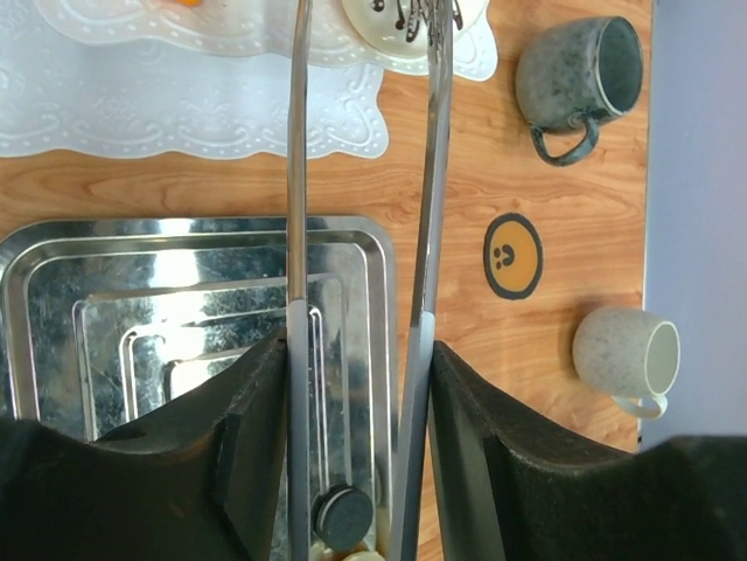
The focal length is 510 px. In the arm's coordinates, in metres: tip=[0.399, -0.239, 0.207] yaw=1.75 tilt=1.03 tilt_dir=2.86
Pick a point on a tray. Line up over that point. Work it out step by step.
Tray: at (128, 304)
Going straight down, the gripper lands at: (177, 313)
Offset right in the image: about -0.027 m
Offset up in the image: about 0.006 m
Image right, in the arm's axes = (cos(yaw), sin(yaw)) = (cos(1.75), sin(1.75)) = (-0.178, 0.984)
Image up, in the arm's axes = (-sin(yaw), cos(yaw)) = (-0.984, -0.178)
Move = offset right * image right + offset up * image up = -0.027 * (-0.178, 0.984) + 0.006 * (-0.984, -0.178) = (-0.001, -0.028) m
New position = tip + move = (0.399, -0.239) + (-0.001, -0.028) = (0.398, -0.267) m
Distance to move = sqrt((-0.001)^2 + (-0.028)^2) = 0.028 m
Lined up to begin with (within 0.02 m)? 0.028 >= 0.02, so no
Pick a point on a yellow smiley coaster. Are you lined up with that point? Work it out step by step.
Yellow smiley coaster: at (512, 246)
Going straight down, the gripper lands at: (177, 313)
Offset right in the image: about 0.316 m
Offset up in the image: about 0.061 m
Image right, in the arm's axes = (cos(yaw), sin(yaw)) = (cos(1.75), sin(1.75)) = (-0.178, 0.984)
Image up, in the arm's axes = (-sin(yaw), cos(yaw)) = (-0.984, -0.178)
Move = offset right * image right + offset up * image up = 0.316 * (-0.178, 0.984) + 0.061 * (-0.984, -0.178) = (-0.116, 0.300) m
New position = tip + move = (0.399, -0.239) + (-0.116, 0.300) = (0.283, 0.061) m
Distance to move = sqrt((-0.116)^2 + 0.300^2) = 0.322 m
Lined up (within 0.02 m)? 0.322 >= 0.02, so no
